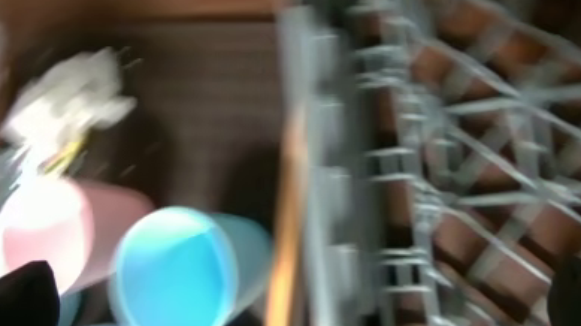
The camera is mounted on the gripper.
Prompt: Would shifting the gripper slightly rightward, as seen by the camera, bring it nearer to the light-blue cup at 193,256?
Response: No.

Prompt: Would pulling the light-blue cup at 193,256 to the right bring it closer to the centre of the photo?
Response: Yes.

